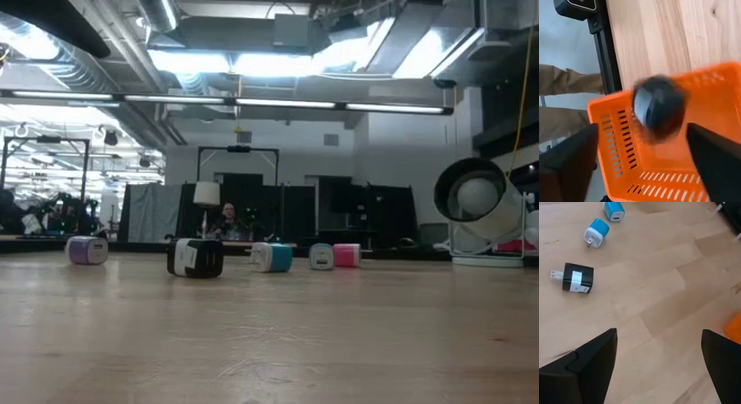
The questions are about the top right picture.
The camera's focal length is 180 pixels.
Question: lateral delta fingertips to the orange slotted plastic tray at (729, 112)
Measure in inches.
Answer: 3.2 inches right

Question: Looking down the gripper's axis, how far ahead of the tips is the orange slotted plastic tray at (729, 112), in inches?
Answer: 2.2 inches

